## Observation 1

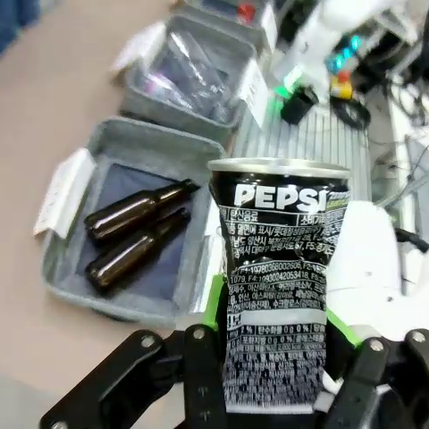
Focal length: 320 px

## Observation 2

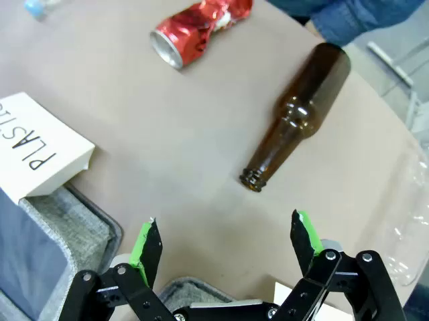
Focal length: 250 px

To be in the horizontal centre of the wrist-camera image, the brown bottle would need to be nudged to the left.
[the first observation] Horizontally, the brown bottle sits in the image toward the left.
